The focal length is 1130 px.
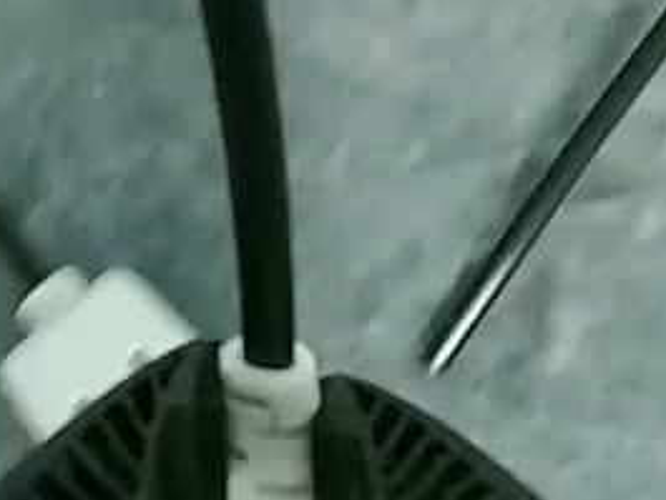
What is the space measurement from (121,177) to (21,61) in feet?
0.107

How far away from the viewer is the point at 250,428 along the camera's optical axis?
4.72 inches

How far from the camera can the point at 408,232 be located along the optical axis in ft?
0.678

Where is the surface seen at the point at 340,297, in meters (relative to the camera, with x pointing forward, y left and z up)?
(0.206, -0.001, -0.009)

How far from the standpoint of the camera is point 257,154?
100mm

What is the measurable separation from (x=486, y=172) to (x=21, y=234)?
0.086 meters

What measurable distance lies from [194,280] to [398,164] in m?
0.043

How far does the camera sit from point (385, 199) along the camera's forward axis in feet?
0.684

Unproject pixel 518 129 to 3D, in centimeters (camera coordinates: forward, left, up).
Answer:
(20.8, -3.5, 2.2)

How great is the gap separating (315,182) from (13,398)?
65 mm

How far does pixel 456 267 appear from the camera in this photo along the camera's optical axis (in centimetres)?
20.4

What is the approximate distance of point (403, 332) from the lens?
203mm

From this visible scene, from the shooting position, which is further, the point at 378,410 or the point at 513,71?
the point at 513,71

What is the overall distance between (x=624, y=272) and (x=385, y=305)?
4.3 centimetres

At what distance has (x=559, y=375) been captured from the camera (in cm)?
19.8

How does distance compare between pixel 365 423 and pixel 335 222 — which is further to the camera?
pixel 335 222

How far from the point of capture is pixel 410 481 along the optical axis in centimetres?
10.6

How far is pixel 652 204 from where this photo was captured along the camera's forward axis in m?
0.202

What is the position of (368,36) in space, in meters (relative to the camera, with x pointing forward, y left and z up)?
(0.216, -0.007, 0.041)

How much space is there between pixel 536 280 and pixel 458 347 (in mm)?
19
